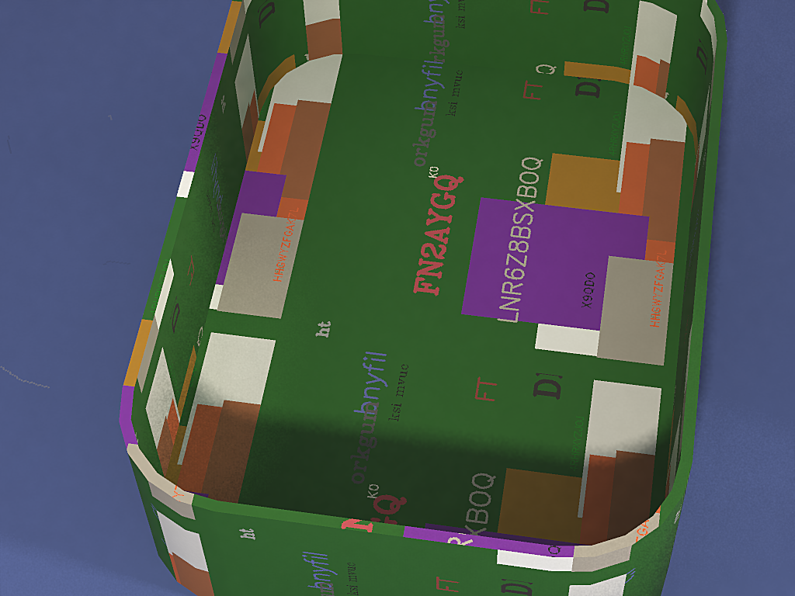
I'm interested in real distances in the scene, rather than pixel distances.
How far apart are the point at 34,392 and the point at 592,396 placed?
150 millimetres

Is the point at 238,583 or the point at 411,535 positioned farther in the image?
the point at 238,583

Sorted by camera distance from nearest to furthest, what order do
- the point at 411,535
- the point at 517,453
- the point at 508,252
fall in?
1. the point at 411,535
2. the point at 517,453
3. the point at 508,252

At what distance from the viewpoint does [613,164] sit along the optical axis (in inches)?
20.93

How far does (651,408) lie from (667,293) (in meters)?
0.037

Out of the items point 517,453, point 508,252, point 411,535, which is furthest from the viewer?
point 508,252

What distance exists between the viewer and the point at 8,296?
0.515 metres

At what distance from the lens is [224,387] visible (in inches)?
19.42

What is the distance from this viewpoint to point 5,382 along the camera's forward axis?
1.639 feet

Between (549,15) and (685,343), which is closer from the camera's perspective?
(685,343)

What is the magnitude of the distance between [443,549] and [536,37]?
18.5 cm

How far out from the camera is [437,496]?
0.474 meters

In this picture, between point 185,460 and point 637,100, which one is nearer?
point 185,460

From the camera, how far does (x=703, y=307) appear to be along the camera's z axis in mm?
443

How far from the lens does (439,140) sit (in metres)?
0.538

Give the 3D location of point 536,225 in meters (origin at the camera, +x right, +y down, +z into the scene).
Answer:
(0.039, -0.020, 0.520)

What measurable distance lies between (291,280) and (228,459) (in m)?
0.058

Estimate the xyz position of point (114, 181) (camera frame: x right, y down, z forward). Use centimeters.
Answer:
(-8.2, -3.4, 53.7)

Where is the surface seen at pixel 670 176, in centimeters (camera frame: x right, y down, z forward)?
(7.8, -3.5, 52.9)

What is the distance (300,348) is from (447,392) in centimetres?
4.2

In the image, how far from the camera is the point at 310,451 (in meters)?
0.482

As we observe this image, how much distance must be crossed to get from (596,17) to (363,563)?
0.610ft

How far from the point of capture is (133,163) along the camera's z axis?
1.772 feet
